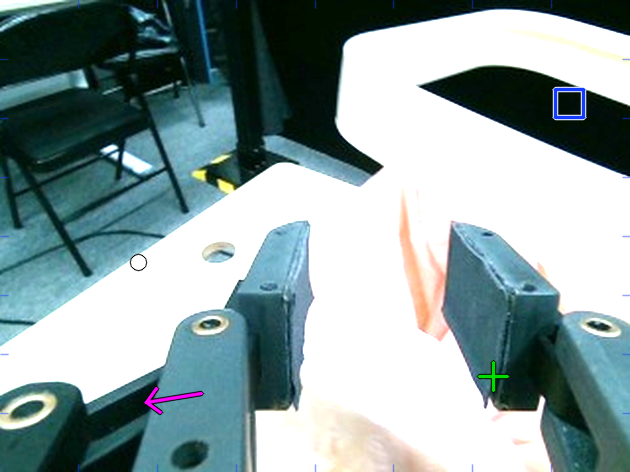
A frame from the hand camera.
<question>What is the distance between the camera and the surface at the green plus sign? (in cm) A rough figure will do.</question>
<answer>~8 centimetres</answer>
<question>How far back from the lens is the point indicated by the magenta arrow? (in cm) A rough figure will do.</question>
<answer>~7 centimetres</answer>
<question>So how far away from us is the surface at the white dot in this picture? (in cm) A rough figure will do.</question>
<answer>~60 centimetres</answer>
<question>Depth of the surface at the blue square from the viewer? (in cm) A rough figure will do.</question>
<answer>~101 centimetres</answer>
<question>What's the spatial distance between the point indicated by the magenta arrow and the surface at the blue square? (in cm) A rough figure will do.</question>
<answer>~121 centimetres</answer>
